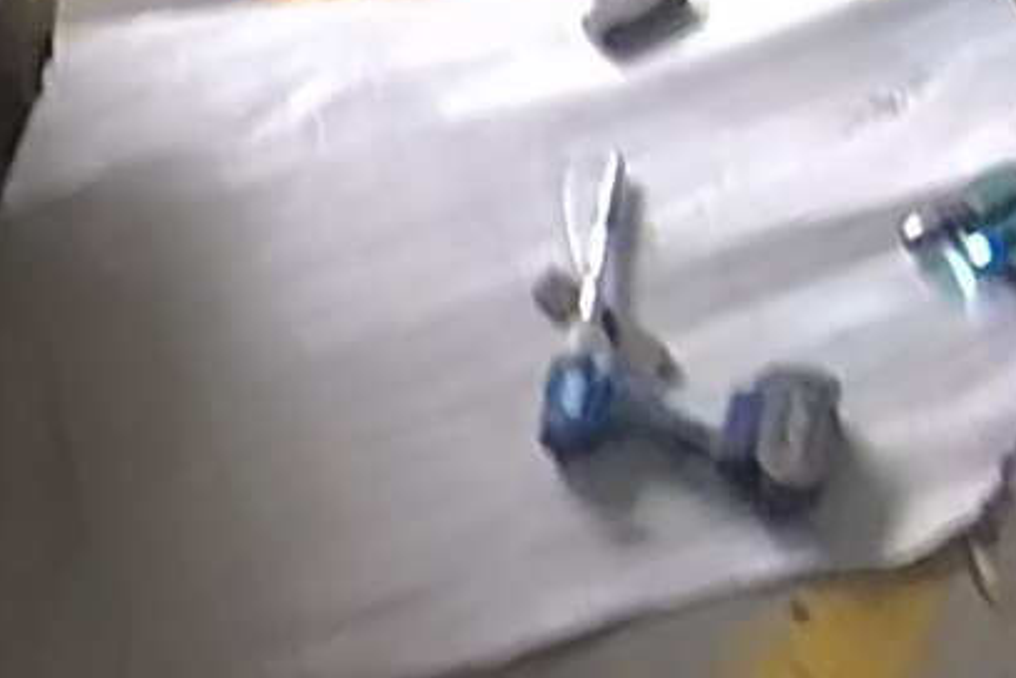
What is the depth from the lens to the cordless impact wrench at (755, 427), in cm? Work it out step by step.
Edge pixels: (541, 405), (844, 448)
True span across the line of sight: about 27.8 cm
Apparent span = sqrt((844 - 541)^2 + (448 - 405)^2) = 306 px
Focal length: about 1700 px
Distance = focal length * true span / apparent span = 1700 * 27.8 / 306 = 154.4 cm
